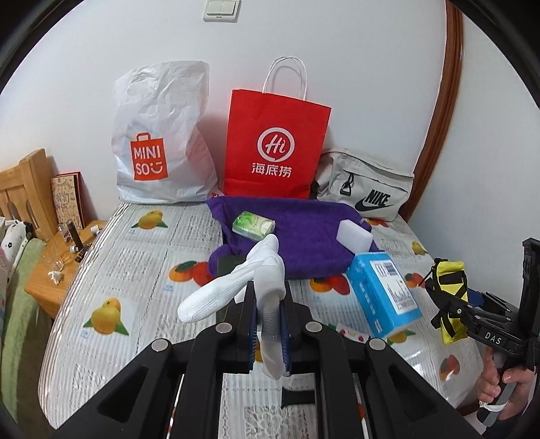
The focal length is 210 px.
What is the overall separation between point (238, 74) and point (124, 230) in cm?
47.1

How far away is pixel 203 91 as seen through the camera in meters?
0.326

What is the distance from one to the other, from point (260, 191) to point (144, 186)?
28.6 cm

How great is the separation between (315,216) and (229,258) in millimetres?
302

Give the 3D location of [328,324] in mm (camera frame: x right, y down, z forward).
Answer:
(99, 143, 300)

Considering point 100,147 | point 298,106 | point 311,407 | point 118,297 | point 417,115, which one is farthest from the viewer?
point 417,115

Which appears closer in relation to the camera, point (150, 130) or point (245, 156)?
point (150, 130)

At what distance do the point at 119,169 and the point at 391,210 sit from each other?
0.757 meters

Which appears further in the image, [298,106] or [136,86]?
[298,106]

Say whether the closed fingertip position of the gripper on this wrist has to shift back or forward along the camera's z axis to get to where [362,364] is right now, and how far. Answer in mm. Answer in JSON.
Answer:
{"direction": "back", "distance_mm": 71}

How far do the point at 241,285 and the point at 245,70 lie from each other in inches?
21.27

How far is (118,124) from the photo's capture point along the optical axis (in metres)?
0.305

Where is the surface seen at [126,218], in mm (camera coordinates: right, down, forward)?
(-321, -37, 394)

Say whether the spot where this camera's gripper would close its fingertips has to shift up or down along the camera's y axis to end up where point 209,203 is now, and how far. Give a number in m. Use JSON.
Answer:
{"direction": "up", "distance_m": 0.103}

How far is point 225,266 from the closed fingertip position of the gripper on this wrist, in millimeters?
159

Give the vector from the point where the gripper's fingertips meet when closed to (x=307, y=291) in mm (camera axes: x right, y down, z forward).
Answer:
(71, 64, 214)

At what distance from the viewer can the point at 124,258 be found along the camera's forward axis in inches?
12.35

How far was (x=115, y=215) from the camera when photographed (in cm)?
39.4

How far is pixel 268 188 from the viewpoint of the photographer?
0.519 meters

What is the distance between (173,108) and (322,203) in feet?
1.359

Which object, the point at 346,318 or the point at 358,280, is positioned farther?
the point at 358,280

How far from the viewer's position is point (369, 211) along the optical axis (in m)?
0.557

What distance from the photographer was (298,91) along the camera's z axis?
1.527 feet

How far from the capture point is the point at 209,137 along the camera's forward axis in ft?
1.709

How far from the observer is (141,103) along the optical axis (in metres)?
0.277

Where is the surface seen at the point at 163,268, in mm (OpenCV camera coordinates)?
(-178, 58, 322)

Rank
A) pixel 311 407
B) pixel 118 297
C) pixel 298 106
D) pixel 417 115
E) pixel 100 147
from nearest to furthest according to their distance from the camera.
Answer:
pixel 311 407, pixel 118 297, pixel 298 106, pixel 100 147, pixel 417 115
